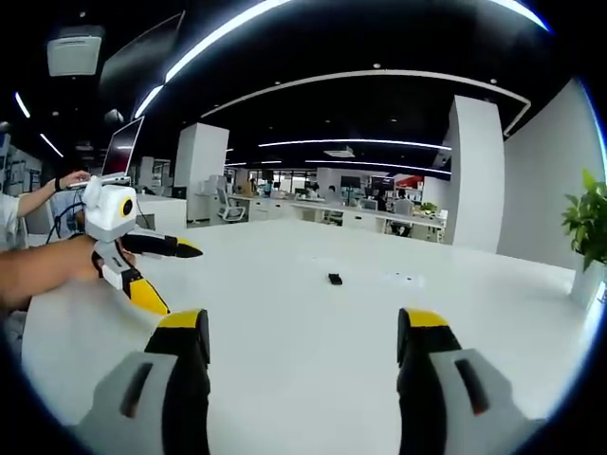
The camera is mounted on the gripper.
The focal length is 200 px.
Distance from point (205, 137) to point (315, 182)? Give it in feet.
Approximately 9.7 feet
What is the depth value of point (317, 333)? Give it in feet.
Approximately 0.7 feet
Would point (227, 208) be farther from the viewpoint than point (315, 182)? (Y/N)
N
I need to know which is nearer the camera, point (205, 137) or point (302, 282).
Point (302, 282)
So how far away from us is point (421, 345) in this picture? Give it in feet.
Approximately 0.2 feet
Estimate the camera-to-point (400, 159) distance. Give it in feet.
Approximately 13.9 feet
